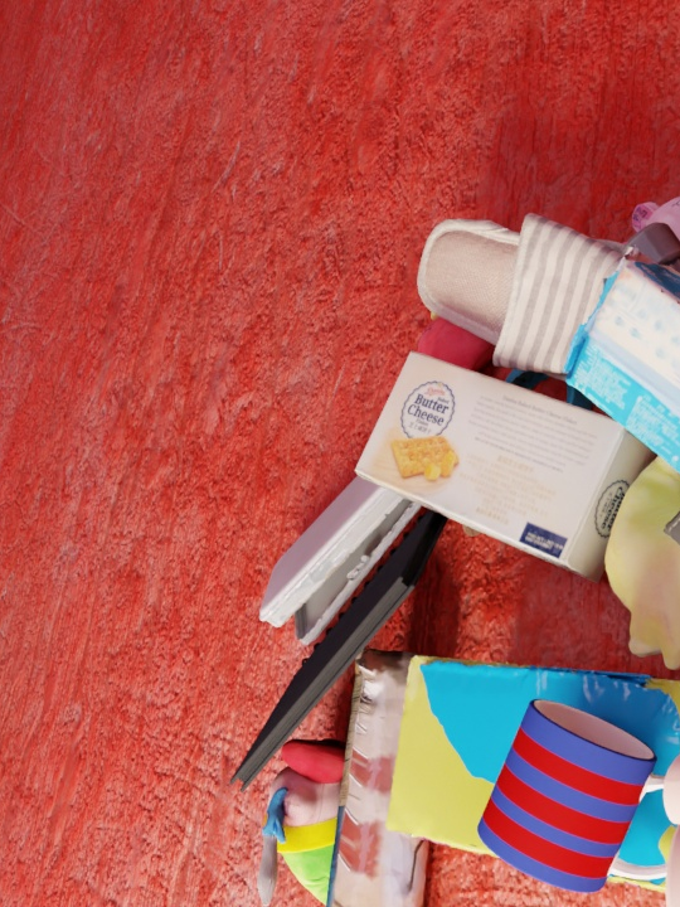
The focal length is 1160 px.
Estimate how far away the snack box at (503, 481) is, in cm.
83.5
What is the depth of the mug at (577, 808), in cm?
62.1
